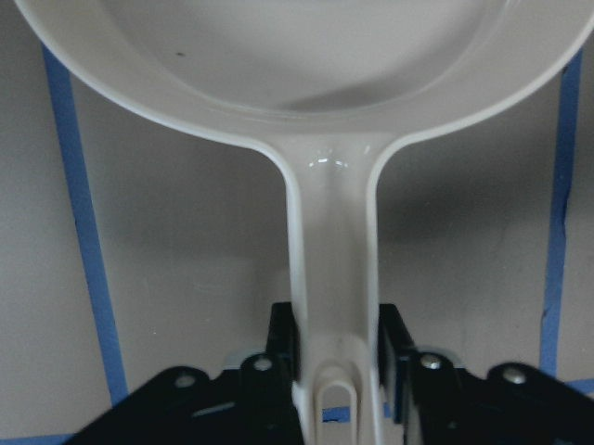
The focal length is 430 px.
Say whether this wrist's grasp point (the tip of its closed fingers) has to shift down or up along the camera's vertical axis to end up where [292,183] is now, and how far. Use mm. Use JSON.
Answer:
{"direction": "up", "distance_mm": 52}

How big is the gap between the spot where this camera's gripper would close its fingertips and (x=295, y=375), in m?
0.023

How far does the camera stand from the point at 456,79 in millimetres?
186

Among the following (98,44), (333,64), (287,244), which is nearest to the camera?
(98,44)

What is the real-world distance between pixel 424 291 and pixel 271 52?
14.4 cm

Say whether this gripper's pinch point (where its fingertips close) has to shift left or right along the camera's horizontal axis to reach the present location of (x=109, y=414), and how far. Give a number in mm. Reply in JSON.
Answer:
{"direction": "left", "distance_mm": 52}

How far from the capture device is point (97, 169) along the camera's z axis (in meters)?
0.207

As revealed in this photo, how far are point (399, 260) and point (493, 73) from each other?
10.1 centimetres

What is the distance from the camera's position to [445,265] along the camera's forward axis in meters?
0.230

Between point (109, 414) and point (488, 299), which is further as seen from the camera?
point (488, 299)

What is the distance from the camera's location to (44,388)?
0.231 m

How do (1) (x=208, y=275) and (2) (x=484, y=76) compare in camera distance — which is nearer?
(2) (x=484, y=76)

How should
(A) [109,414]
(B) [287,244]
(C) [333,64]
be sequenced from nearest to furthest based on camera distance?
(A) [109,414], (C) [333,64], (B) [287,244]

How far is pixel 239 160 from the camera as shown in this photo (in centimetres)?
21.1

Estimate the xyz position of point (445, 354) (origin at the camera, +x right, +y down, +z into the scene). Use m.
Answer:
(0.037, 0.035, 0.113)

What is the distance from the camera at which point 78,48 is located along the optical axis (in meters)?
0.144

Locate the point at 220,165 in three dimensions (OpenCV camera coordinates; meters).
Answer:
(-0.041, -0.027, 0.211)

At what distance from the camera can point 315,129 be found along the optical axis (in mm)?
162

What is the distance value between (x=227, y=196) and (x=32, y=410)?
16.0 cm

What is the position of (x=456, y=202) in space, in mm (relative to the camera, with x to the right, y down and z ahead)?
(78, -10, 223)

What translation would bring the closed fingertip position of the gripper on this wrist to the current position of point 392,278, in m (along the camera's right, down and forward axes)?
(0.035, -0.008, 0.071)

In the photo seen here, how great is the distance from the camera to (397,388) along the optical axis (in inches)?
4.87

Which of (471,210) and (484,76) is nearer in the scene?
(484,76)

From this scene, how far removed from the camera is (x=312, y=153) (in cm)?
15.1

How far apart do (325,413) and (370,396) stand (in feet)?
0.329

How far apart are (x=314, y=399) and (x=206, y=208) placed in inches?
4.20

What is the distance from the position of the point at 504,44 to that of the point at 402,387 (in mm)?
140
